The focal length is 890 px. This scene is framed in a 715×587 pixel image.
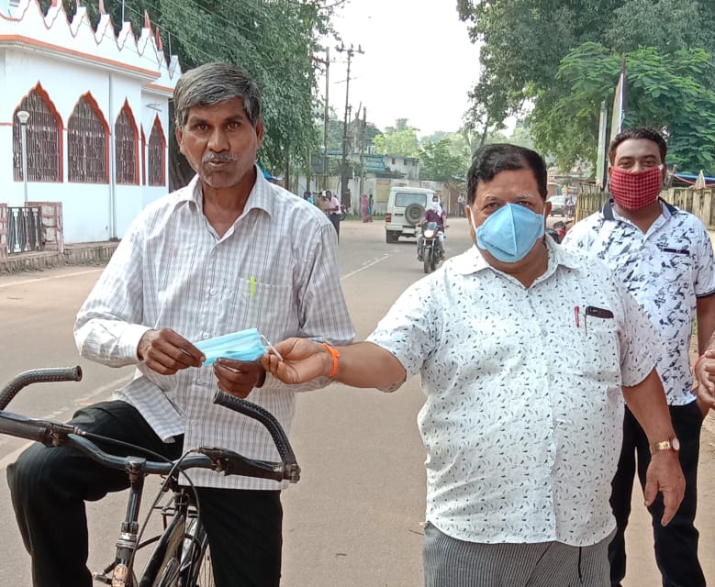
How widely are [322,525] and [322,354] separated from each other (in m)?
2.47

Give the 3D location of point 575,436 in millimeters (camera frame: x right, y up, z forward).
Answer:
(544, -355, 2217)

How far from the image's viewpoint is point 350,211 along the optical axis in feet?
187

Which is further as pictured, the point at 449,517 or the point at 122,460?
the point at 449,517

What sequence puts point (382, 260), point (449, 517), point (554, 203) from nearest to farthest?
point (449, 517) → point (382, 260) → point (554, 203)

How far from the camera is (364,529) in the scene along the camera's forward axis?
169 inches

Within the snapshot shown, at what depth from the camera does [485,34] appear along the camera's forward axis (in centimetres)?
2972

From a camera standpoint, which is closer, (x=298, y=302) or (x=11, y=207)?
(x=298, y=302)

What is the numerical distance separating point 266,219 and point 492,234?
2.14ft

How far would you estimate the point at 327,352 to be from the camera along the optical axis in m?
2.12

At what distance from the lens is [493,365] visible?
223 centimetres

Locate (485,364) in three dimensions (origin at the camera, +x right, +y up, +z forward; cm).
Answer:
(32, -18, 223)

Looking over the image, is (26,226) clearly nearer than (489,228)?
No

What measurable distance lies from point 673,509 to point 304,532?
2.17 meters

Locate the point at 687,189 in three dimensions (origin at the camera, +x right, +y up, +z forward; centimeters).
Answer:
(469, 148, 1265)

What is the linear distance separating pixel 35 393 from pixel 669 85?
1693 cm

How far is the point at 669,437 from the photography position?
2.54 metres

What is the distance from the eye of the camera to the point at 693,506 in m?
3.32

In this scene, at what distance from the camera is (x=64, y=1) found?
22688mm

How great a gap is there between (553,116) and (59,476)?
2544 cm

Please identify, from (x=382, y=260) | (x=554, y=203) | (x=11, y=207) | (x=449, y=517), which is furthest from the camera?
(x=554, y=203)

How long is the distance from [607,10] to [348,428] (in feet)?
75.7

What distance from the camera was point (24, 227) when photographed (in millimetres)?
16500
